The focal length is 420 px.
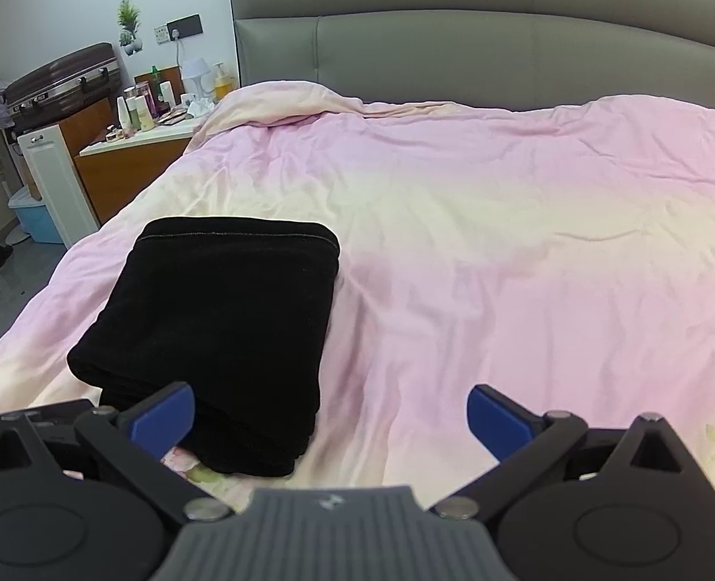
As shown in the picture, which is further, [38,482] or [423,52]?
[423,52]

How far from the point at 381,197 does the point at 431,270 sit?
0.19 metres

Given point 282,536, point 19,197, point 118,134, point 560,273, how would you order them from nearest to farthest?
point 282,536 < point 560,273 < point 118,134 < point 19,197

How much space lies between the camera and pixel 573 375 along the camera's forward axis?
37.2 centimetres

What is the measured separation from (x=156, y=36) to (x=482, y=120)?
1311 millimetres

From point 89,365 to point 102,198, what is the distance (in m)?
1.34

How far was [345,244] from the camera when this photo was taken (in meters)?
0.56

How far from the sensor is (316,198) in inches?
26.31

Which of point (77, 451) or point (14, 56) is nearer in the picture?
point (77, 451)

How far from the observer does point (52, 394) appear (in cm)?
39.6

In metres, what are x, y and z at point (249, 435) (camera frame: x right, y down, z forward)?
(-0.089, 0.121, 0.330)

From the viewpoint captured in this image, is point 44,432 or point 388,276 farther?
point 388,276

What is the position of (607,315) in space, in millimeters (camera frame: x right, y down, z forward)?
(294, 30, 434)

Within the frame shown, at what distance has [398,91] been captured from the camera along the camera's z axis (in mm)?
1073

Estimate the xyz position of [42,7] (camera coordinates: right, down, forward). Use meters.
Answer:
(-1.485, -1.355, 1.232)

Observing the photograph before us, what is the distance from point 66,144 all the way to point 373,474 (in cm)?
162.1

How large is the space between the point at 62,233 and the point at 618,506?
204.8 centimetres

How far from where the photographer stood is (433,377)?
1.261 feet

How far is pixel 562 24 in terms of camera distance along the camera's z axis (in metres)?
0.88

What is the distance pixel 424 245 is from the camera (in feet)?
1.79

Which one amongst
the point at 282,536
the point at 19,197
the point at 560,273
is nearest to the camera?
the point at 282,536

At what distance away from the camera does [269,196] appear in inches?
27.22

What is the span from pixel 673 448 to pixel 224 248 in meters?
0.45
